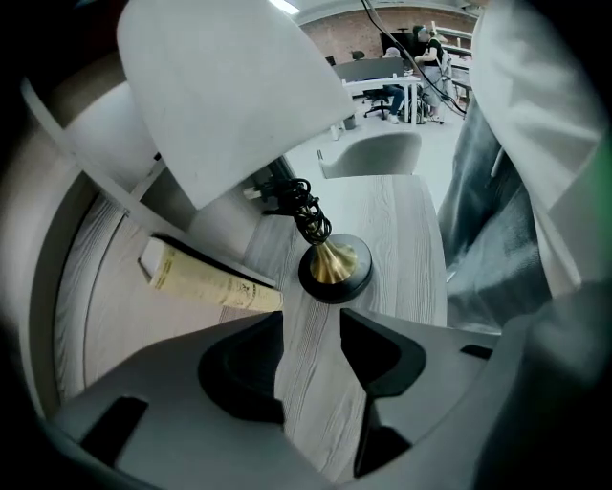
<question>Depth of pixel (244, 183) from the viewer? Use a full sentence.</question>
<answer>In camera coordinates, pixel (244, 183) has a depth of 14 inches.</answer>
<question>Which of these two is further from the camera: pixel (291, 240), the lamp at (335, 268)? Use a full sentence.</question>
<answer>Of pixel (291, 240) and the lamp at (335, 268), the camera is farther from pixel (291, 240).</answer>
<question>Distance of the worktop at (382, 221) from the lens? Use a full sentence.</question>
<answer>By my estimate, the worktop at (382, 221) is 11 inches from the camera.</answer>
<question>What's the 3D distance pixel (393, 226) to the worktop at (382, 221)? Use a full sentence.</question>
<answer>Taking depth into account, pixel (393, 226) and the worktop at (382, 221) are 1 inch apart.</answer>
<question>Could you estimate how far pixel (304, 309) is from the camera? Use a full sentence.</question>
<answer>The distance between the lens and pixel (304, 309) is 10 inches.</answer>
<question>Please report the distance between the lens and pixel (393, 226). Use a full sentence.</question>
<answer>The distance from the camera to pixel (393, 226) is 11 inches.</answer>
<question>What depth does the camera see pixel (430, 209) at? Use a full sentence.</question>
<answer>Pixel (430, 209) appears at a camera distance of 10 inches.</answer>
